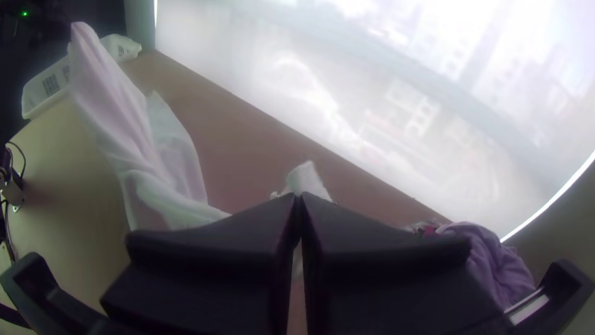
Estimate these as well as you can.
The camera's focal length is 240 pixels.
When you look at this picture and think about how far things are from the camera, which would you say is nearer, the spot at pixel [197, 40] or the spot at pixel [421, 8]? the spot at pixel [421, 8]
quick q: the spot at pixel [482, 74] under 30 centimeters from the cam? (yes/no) no
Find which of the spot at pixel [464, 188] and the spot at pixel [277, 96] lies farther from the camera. the spot at pixel [277, 96]
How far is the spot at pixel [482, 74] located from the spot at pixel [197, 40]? 106.5 centimeters
